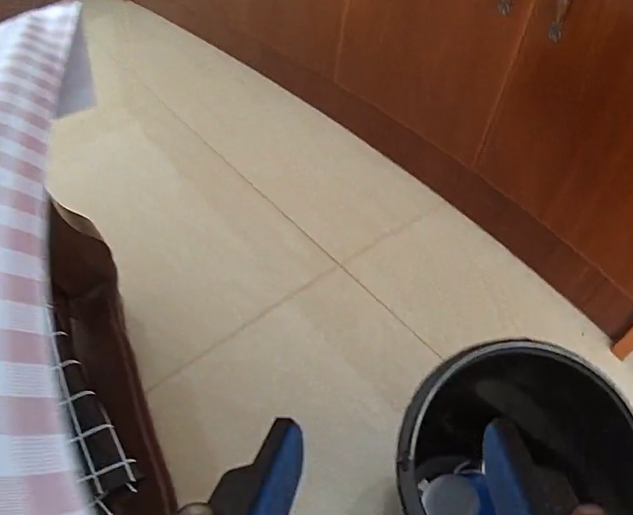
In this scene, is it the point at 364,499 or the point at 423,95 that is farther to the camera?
the point at 423,95

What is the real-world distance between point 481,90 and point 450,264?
0.31m

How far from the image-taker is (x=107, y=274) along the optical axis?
1.883 feet

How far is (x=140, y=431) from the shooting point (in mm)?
447

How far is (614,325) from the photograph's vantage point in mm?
649

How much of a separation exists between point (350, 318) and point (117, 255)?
1.385ft

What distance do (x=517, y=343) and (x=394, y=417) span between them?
10.10 inches

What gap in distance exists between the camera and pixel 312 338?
2.140 feet

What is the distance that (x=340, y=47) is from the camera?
0.89m

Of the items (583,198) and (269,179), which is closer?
(583,198)

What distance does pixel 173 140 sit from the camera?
0.97 m

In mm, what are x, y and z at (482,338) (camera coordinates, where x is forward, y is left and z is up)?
(662, -259, -124)

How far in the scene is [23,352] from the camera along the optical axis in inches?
5.59

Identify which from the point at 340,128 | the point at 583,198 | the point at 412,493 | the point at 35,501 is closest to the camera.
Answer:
the point at 35,501

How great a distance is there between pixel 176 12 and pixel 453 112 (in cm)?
121.3

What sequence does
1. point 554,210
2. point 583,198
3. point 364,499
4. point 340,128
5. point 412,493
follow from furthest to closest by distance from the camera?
point 340,128 > point 554,210 > point 583,198 > point 364,499 > point 412,493

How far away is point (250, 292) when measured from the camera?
2.301 feet

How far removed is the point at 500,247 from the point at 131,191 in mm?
728

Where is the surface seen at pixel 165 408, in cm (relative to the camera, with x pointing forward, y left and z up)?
(56.8, 21.1, -19.7)

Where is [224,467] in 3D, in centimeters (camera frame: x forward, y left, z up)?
(52.0, 12.4, -25.9)

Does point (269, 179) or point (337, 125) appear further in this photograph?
point (337, 125)

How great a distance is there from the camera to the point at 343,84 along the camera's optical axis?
3.067ft

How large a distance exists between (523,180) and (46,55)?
688 millimetres
